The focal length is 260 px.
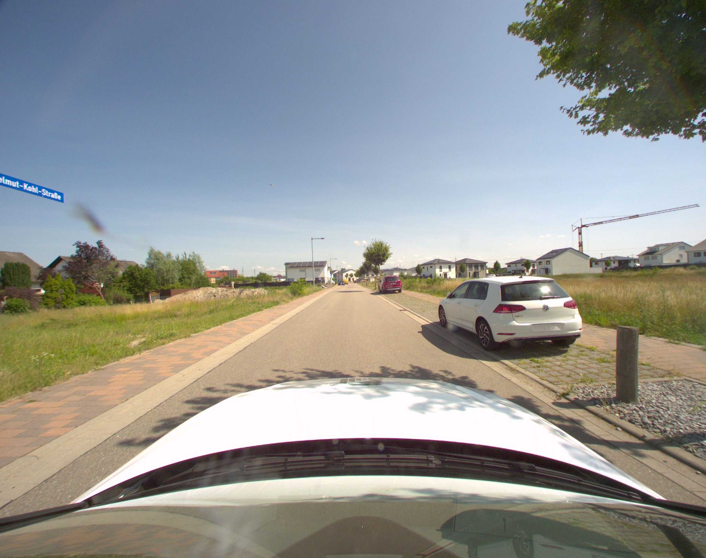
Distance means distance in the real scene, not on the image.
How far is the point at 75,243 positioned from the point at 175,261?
18430 millimetres

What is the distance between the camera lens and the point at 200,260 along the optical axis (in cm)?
6280

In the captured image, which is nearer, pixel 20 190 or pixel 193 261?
pixel 20 190

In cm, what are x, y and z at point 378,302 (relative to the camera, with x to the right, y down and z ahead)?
(130, 156, 1684)

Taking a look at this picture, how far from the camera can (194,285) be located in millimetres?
55862

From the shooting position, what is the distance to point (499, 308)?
5.10 meters

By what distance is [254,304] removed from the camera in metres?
16.6

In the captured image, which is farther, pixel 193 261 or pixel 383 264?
pixel 193 261

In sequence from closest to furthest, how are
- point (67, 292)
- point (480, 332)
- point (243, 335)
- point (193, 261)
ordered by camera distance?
1. point (480, 332)
2. point (243, 335)
3. point (67, 292)
4. point (193, 261)

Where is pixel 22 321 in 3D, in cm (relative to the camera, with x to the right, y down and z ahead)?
(-2688, 348, 2117)

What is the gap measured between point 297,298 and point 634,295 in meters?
19.0

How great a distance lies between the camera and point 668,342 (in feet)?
16.6

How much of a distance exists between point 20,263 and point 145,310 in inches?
1530

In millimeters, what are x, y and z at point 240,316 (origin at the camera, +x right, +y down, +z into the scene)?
(-4893, 1605, 10990)

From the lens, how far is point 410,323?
884 centimetres

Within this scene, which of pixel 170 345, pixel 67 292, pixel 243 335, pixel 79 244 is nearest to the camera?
pixel 170 345

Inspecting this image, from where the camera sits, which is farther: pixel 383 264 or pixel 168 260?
pixel 168 260

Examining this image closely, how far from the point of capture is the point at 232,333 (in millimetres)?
7551

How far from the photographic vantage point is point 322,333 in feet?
24.6

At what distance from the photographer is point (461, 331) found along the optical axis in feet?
23.3

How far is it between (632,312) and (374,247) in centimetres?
2472

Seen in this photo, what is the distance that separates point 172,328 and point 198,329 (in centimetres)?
141

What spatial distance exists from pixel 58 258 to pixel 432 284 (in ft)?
237
